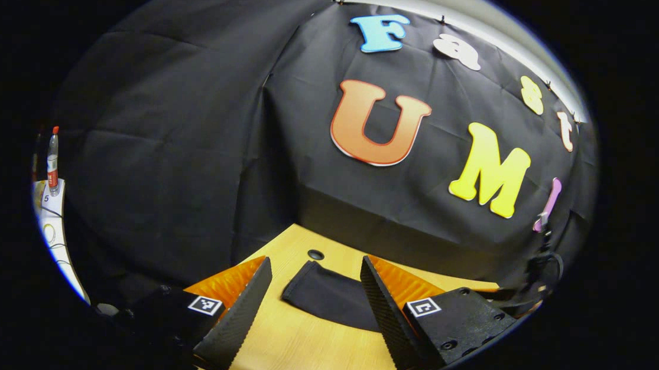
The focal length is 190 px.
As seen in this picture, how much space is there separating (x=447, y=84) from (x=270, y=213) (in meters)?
0.87

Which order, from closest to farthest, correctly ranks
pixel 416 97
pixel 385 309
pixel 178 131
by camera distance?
1. pixel 385 309
2. pixel 178 131
3. pixel 416 97

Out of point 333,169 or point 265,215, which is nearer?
point 333,169

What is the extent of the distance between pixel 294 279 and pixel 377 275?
0.34 m

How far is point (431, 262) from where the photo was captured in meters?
0.57

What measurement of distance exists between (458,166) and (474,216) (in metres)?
0.21

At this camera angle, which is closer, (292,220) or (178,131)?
(178,131)

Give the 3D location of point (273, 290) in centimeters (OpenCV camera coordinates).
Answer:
(-11.7, 26.0, 33.6)

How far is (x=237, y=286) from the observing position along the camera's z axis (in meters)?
0.09

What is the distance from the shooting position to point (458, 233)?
0.52m

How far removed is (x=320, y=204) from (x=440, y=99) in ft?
1.93

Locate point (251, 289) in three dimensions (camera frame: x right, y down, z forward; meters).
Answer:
(-0.048, 0.075, 0.095)

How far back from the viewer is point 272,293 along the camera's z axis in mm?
326

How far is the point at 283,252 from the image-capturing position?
49.9cm

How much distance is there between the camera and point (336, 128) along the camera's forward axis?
582mm

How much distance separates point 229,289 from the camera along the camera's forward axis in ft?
0.29

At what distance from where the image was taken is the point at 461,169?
1.641 feet

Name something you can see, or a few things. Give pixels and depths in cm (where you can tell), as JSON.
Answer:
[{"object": "red cap", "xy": [56, 130]}, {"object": "jeans", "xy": [330, 295], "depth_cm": 36.5}]
